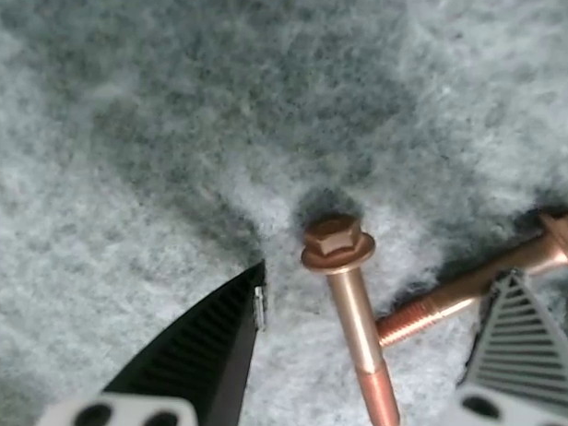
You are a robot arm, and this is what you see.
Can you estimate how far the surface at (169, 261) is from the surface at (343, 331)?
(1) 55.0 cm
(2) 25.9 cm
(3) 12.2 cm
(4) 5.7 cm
4
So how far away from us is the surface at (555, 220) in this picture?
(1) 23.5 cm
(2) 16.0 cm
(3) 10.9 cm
3
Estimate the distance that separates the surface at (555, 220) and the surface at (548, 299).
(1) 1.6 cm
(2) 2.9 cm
2
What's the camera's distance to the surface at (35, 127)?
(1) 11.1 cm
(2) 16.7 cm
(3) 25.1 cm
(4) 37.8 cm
1
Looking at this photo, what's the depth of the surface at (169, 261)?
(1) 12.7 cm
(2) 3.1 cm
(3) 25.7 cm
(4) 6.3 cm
1
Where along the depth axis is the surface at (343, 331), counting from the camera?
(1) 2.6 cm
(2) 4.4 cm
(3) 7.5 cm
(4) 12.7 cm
4
